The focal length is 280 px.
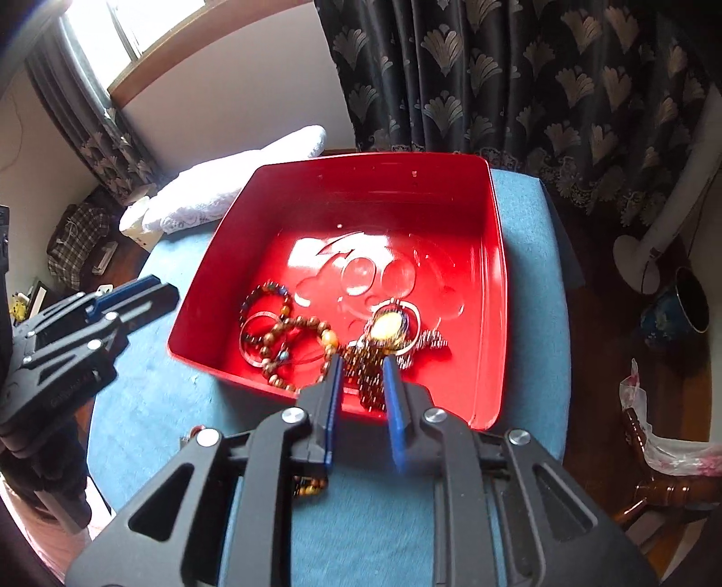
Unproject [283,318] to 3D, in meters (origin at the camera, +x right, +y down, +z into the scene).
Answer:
(-0.073, 0.020, 0.249)

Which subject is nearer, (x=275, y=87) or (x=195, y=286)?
(x=195, y=286)

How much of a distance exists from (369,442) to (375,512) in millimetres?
59

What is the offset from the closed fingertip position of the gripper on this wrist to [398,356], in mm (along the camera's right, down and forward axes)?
(27, 11, 83)

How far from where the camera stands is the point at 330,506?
0.559ft

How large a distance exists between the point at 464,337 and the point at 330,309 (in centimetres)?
12.1

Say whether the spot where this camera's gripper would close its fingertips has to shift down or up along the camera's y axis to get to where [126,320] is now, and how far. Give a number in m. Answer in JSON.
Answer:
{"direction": "up", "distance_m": 0.024}

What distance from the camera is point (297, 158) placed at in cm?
31.6

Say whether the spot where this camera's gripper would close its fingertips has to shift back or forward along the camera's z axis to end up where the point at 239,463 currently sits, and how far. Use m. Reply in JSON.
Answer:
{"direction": "back", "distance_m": 0.066}

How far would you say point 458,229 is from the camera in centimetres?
26.4

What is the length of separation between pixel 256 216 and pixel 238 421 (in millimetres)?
219

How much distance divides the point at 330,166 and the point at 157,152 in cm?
157.1

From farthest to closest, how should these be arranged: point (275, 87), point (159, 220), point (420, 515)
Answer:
point (275, 87), point (159, 220), point (420, 515)

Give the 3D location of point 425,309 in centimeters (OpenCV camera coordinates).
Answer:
(5.4, 1.1, 23.4)

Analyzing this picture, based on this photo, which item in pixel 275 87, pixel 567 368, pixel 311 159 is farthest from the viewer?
pixel 275 87

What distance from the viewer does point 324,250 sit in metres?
0.285

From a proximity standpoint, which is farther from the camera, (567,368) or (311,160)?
(311,160)

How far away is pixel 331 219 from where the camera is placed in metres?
0.304

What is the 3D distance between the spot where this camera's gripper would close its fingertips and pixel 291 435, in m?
0.062

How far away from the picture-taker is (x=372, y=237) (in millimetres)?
280

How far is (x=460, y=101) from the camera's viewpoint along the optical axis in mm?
561

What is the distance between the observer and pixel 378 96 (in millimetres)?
709

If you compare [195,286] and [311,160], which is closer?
[195,286]

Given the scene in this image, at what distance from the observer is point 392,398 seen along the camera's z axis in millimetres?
91

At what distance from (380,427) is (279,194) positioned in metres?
0.275

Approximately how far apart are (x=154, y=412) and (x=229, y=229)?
0.228 meters

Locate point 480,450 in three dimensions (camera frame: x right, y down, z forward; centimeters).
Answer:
(3.5, 4.6, 6.7)
